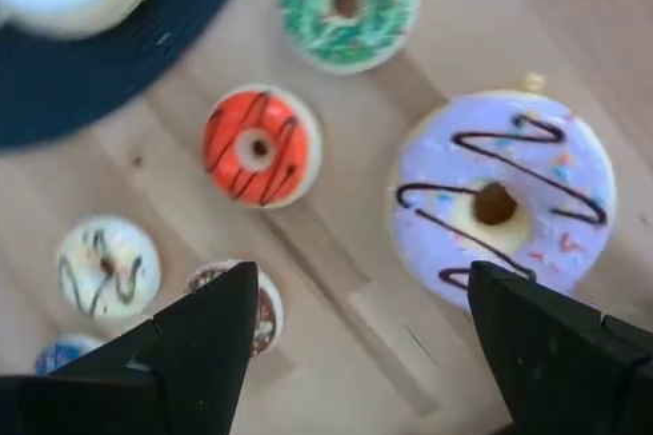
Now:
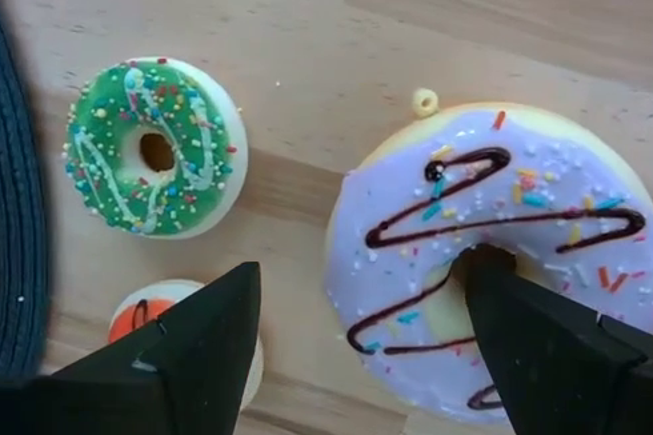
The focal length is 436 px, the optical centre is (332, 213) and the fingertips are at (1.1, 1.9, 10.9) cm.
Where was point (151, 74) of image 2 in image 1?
out of view
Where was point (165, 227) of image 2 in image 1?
[324, 53]
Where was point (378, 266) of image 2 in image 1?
[450, 156]
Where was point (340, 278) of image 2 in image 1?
[420, 150]
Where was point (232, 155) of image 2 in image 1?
[399, 37]
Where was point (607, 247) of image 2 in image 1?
[577, 223]
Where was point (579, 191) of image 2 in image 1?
[586, 183]
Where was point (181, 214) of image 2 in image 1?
[341, 51]
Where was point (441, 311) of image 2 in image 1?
[464, 208]
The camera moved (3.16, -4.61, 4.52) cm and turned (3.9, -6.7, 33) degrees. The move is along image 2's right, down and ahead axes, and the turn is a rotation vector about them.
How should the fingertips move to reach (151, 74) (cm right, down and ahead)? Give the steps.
In image 1: out of view, so can't triangulate
Estimated depth ≈ 10.8 cm
Right of the camera = (x − centre x) × depth ÷ focal length = (151 − 332) × 10.8 ÷ 436 = -4.5 cm
Down from the camera = (y − centre y) × depth ÷ focal length = (74 − 213) × 10.8 ÷ 436 = -3.4 cm
Offset = (right, down, depth) − fingertips = (-4.5, -3.4, 10.8) − (1.1, 1.9, 10.9) = (-5.6, -5.3, -0.1) cm
Would the fingertips close on that exact spot? no
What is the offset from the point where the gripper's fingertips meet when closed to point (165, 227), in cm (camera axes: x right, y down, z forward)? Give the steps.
In image 1: (324, 53)
Lens distortion: small
Corrected for the turn = (324, 53) rotated by (-3.9, 6.7, -33) degrees = (296, 100)
Disparity in x = 296 − 165 = 131 px
Pixels from centre = 296 − 332 = -36 px
Depth = (focal length × move right − pixels from centre × move ahead) ÷ disparity = (436 × 3.16 − (-36) × 4.52) ÷ 131 = (1377.76 − (-162.72)) ÷ 131 = 1540.48 ÷ 131 = 11.8 cm
Right of the camera = (x − centre x) × depth ÷ focal length = (165 − 332) × 11.8 ÷ 436 = -4.5 cm
Down from the camera = (y − centre y) × depth ÷ focal length = (227 − 213) × 11.8 ÷ 436 = 0.4 cm
Offset = (right, down, depth) − fingertips = (-4.5, 0.4, 11.8) − (1.1, 1.9, 10.9) = (-5.6, -1.5, 0.9) cm
Would the fingertips close on that exact spot? no
